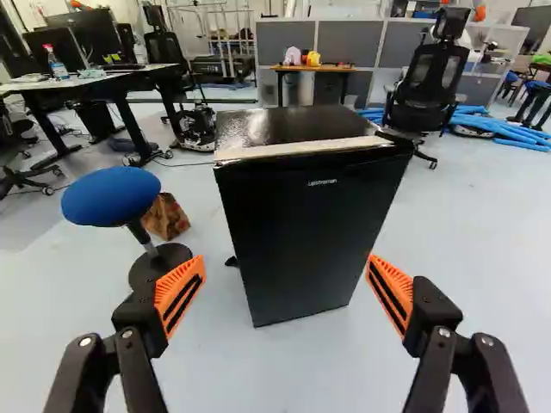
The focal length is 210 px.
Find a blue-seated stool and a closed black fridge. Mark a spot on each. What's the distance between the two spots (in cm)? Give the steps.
Blue-seated stool: at (108, 196), depth ≈ 66.7 cm
Closed black fridge: at (301, 242), depth ≈ 58.8 cm
Difference in the image plane ≈ 64.3 cm
Depth difference = 66.7 - 58.8 = 7.9 cm
Straight-line distance = √(difference in the image plane² + depth difference²) = √(64.3² + 7.9²) = 64.8 cm
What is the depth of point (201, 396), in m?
0.721
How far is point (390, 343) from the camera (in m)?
0.841
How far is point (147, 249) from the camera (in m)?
0.949
